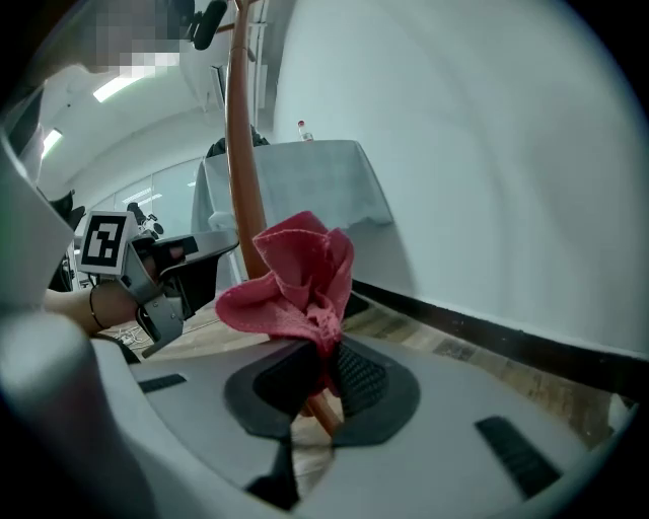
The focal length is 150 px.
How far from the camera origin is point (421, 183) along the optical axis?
387mm

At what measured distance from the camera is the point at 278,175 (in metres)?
0.466

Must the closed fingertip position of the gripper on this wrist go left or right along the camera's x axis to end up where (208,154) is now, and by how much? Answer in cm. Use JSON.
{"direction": "left", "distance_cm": 40.5}

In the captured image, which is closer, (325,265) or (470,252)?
(325,265)

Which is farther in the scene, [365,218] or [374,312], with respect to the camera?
[374,312]

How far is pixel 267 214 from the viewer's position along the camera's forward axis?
1.542ft

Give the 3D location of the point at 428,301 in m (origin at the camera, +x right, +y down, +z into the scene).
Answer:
(0.353, 0.147, 0.466)

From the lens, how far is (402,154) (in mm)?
405

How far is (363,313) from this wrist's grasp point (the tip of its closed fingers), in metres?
0.635

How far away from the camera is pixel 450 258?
0.369m

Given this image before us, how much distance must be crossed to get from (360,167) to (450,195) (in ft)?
1.182

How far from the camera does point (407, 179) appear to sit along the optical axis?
0.427m

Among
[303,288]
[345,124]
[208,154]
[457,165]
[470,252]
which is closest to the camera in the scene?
[303,288]

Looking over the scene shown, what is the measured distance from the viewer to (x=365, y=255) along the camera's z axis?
0.778 m

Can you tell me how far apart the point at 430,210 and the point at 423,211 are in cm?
2.6

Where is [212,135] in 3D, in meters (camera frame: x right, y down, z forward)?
(-1.887, -2.047, 1.760)

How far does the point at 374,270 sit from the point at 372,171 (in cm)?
44.4

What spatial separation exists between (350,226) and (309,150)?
12.87 inches

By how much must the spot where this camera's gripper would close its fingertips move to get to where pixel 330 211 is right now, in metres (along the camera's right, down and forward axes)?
(0.019, -0.225, 0.430)

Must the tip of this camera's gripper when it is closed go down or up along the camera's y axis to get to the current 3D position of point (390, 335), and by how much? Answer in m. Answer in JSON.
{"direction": "down", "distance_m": 0.221}

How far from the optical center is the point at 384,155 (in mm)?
469

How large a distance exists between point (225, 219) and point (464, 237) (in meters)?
0.624

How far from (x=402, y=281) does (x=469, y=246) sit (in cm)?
29.5

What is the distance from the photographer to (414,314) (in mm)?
532

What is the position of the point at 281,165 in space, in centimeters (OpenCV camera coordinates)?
(-15.5, -32.0, 46.6)

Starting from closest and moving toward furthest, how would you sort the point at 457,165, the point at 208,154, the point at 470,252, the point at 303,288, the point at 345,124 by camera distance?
the point at 303,288
the point at 457,165
the point at 470,252
the point at 208,154
the point at 345,124

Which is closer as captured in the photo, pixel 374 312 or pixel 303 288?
pixel 303 288
